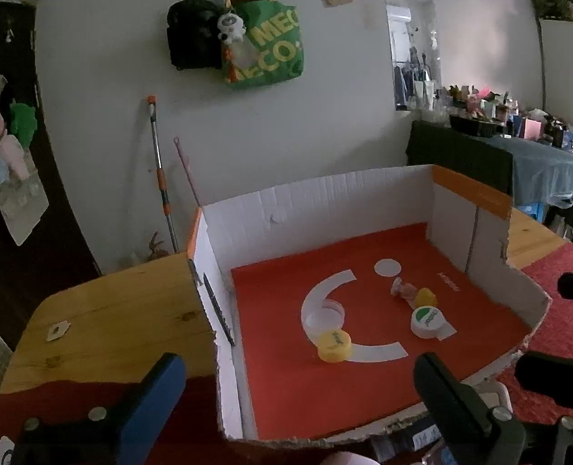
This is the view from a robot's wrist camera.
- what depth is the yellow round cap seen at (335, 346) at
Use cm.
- 21.4 centimetres.
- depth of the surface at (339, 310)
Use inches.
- 10.4 inches.
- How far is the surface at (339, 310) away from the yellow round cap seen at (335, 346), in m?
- 0.053 metres.
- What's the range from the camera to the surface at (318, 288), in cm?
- 30.2 centimetres.
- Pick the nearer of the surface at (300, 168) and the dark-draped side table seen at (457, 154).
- The dark-draped side table seen at (457, 154).
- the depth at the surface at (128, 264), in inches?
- 56.0 inches.
